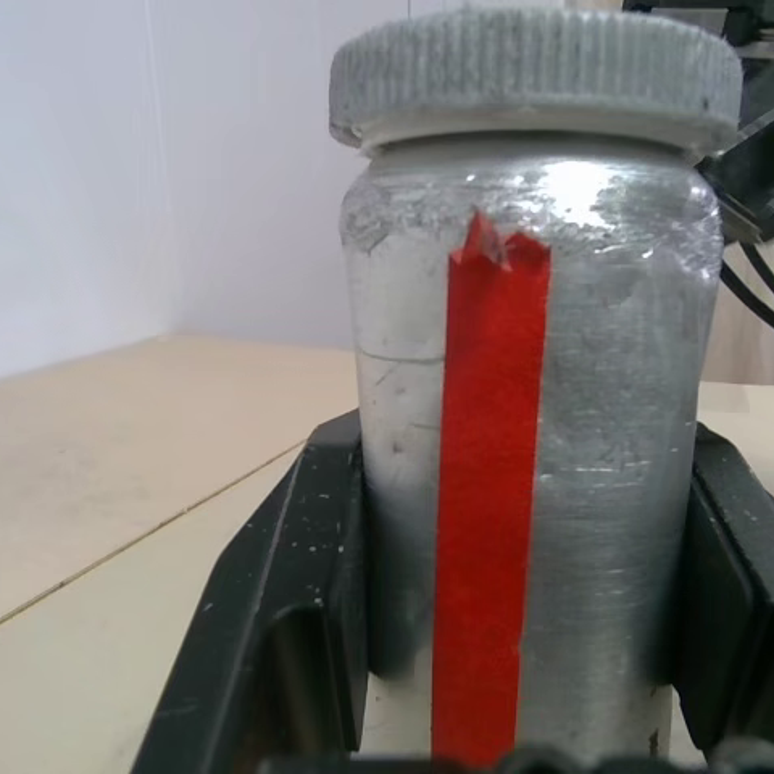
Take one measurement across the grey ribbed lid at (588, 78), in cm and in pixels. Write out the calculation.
Physical size ~ 4.2 cm
Endpoints: (331, 75), (740, 81)
Size in pixels = sqrt((740 - 331)**2 + (81 - 75)**2) = 409 px
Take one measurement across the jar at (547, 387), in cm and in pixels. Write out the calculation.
Physical size ~ 3.6 cm
Endpoints: (358, 387), (697, 387)
Size in pixels = 697 - 358 = 339 px
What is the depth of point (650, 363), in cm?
6.1
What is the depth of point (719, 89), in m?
0.062
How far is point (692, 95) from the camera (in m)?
0.060
